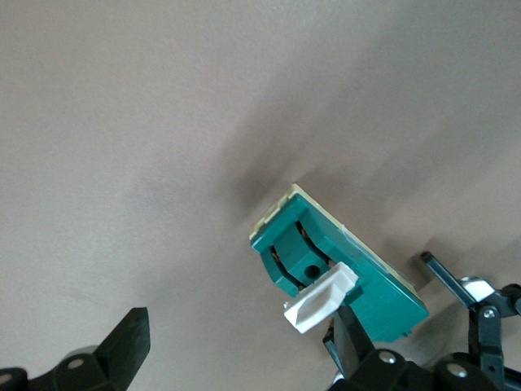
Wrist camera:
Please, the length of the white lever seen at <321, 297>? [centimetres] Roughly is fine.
Estimated 4 cm.
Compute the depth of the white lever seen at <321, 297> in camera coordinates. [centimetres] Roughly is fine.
Around 15 cm.
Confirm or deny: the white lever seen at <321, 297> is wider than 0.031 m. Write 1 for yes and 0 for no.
0
